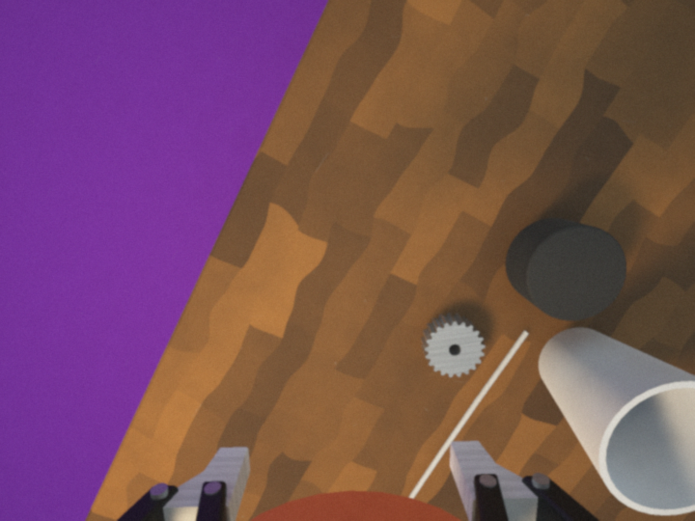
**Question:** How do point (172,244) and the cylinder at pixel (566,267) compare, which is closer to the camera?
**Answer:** I'd say the cylinder at pixel (566,267).

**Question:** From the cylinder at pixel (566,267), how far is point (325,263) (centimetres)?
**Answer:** My estimate is 13.4 cm.

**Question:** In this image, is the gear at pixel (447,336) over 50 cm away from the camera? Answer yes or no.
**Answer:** No

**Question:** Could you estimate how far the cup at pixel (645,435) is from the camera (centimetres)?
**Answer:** Estimated at 22.7 cm.

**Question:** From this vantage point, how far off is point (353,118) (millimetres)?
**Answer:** 239 mm, roughly.

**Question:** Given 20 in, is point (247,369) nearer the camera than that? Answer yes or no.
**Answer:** Yes

